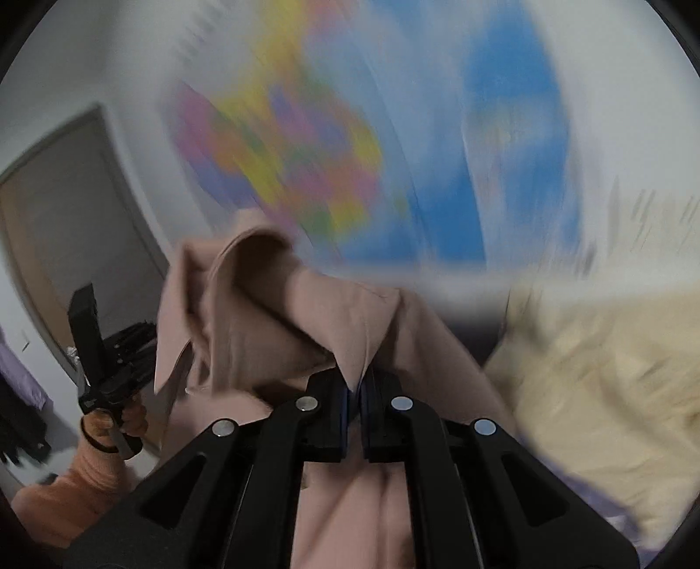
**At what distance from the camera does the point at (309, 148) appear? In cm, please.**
40.9

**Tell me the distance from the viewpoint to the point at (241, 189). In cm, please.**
60.0

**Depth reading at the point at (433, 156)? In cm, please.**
30.5

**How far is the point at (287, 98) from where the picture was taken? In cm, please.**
36.1

